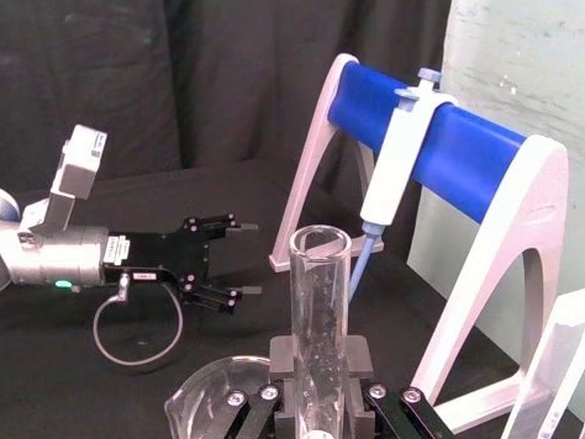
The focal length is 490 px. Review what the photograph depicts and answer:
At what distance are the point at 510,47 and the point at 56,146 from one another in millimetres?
760

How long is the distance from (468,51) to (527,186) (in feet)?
2.063

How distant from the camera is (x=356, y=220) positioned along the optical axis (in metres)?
0.767

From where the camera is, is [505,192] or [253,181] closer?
[505,192]

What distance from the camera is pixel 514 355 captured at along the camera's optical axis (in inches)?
36.22

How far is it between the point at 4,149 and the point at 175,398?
25.06 inches

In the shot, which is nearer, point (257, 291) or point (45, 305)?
point (257, 291)

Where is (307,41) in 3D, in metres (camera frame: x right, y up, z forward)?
(0.027, 0.316, 0.848)

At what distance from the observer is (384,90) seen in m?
0.472

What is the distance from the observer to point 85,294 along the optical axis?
57.8 centimetres

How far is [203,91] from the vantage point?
0.839 metres

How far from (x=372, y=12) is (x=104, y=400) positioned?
73.0 cm

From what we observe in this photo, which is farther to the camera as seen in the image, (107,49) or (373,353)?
(107,49)

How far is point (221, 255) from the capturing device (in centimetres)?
66.6

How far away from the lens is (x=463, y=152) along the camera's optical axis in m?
0.378

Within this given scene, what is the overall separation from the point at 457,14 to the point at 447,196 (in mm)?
612

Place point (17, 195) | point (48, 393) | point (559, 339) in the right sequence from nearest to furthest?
1. point (559, 339)
2. point (48, 393)
3. point (17, 195)

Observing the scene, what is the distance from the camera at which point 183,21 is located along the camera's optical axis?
76.7 cm

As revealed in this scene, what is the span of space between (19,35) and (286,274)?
1.714 ft

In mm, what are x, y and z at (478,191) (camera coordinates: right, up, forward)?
(138, 21, 364)

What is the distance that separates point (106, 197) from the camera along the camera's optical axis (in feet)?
2.593

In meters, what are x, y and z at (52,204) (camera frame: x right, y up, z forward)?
(-0.189, 0.012, 0.377)

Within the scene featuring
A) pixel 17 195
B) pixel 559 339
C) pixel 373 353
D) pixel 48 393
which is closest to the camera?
pixel 559 339
